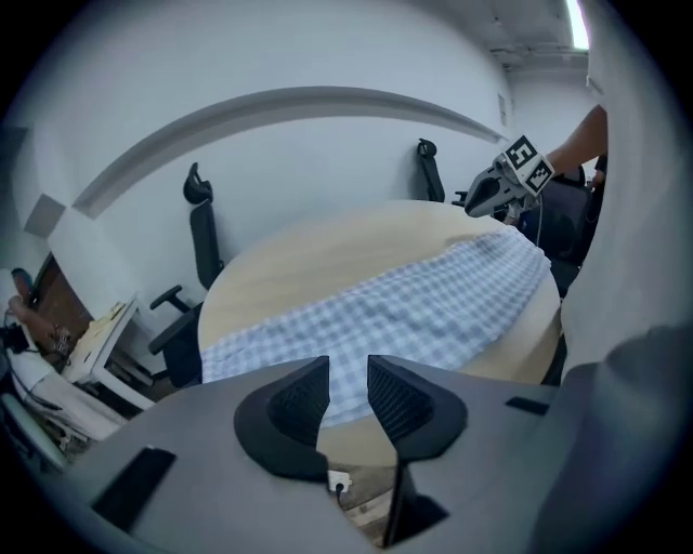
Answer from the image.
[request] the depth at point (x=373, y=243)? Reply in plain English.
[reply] It's roughly 42.5 cm from the lens.
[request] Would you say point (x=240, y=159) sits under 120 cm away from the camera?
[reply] yes
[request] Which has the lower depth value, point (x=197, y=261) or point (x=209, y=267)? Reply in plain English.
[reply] Closer: point (x=209, y=267)
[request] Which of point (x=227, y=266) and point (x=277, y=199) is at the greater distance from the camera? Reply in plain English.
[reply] That's point (x=277, y=199).
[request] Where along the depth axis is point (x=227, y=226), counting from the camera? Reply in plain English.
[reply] Maybe 87.3 cm.
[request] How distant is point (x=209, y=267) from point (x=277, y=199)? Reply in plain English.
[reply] Just about 60.1 cm.
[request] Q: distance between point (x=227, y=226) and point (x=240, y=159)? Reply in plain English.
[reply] The distance is about 41.7 cm.
